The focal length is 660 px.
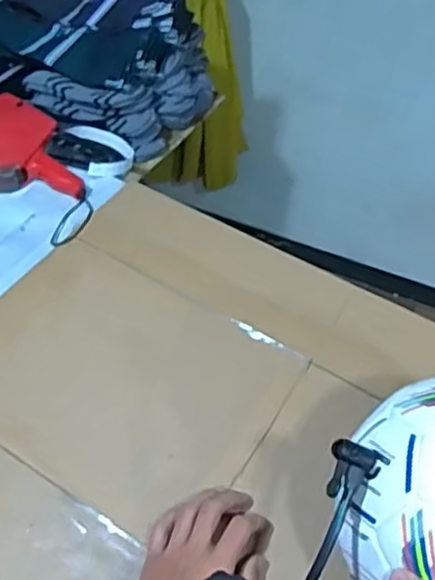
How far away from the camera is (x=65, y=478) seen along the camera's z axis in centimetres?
67.4

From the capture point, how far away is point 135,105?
43.47 inches

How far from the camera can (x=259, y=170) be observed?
78.51 inches

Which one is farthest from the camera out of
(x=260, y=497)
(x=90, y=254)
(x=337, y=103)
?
(x=337, y=103)

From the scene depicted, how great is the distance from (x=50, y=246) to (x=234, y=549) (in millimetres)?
460

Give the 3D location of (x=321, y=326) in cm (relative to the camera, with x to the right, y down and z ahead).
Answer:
(12.5, 4.1, 78.8)

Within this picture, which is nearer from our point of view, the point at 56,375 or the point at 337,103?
the point at 56,375

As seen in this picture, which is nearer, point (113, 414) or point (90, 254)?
point (113, 414)

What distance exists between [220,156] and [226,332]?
1100mm

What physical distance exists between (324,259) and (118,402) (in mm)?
1425

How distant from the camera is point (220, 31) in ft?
5.001

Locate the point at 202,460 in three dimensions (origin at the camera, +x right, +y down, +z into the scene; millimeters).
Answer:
(-13, 168, 689)

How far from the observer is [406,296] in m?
2.014

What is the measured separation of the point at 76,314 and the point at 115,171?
29.9cm

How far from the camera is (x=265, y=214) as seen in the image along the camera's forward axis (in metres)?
2.035

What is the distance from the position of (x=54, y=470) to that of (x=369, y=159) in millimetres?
1451

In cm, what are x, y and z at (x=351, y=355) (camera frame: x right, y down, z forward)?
(15.2, 7.2, 74.9)

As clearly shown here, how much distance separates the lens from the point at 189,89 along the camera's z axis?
3.880 ft

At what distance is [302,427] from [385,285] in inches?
55.75

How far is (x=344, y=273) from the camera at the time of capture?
6.784 feet

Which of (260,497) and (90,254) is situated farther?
(90,254)

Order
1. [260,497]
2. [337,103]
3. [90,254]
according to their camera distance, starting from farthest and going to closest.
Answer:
[337,103], [90,254], [260,497]

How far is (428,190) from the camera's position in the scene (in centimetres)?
186.2
